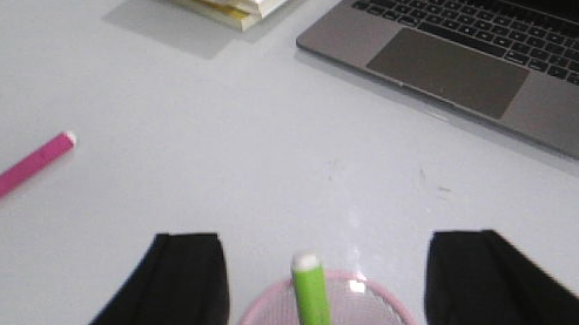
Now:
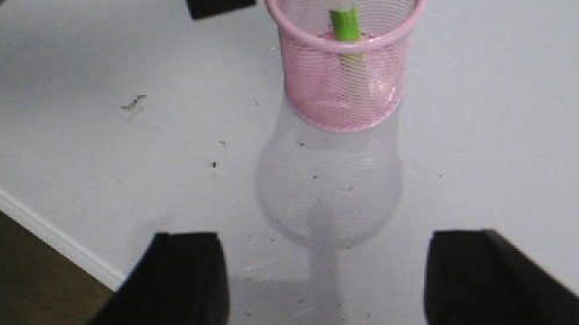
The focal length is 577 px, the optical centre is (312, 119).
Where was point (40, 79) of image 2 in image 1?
out of view
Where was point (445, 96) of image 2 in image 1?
out of view
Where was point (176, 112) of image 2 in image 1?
out of view
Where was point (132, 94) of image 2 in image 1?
out of view
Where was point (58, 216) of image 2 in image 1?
out of view
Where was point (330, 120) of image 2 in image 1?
out of view
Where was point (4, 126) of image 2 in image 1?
out of view
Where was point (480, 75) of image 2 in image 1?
out of view
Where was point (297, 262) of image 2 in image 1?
out of view
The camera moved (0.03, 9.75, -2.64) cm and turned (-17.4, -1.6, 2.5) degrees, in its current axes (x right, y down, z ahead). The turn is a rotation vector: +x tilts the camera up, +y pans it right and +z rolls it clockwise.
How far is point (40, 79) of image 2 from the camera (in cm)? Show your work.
In image 1: out of view, so can't triangulate
Depth by eye ≈ 40.7 cm
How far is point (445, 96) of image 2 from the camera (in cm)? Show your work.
In image 1: out of view, so can't triangulate
Depth by eye ≈ 39.0 cm
